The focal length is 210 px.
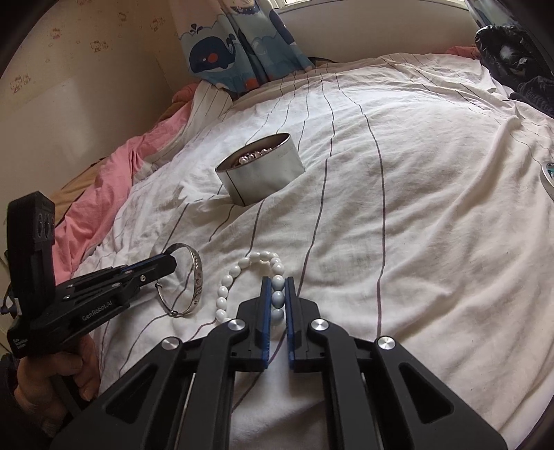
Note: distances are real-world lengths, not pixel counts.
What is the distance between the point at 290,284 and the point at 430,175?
0.146 meters

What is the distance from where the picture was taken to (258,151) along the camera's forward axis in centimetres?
27.6

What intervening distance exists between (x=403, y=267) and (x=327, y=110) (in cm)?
42.1

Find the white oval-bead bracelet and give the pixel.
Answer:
(229, 277)

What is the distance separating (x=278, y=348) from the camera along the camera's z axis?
0.318 feet

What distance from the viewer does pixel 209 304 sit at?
14.6cm

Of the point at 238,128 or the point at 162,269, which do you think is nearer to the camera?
the point at 162,269

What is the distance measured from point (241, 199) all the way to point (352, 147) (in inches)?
5.28

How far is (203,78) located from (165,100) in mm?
424

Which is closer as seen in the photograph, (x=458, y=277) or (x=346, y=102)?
(x=458, y=277)

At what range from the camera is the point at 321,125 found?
1.040 feet

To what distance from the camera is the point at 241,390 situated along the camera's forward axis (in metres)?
0.081

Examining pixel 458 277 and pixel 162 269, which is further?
pixel 162 269

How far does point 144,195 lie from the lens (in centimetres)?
37.4

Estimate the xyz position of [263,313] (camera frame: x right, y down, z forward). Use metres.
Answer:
(-0.007, 0.037, 0.093)

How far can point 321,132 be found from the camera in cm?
29.3

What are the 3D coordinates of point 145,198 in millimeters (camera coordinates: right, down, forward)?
(-261, -68, 358)

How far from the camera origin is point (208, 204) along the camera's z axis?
0.234 m
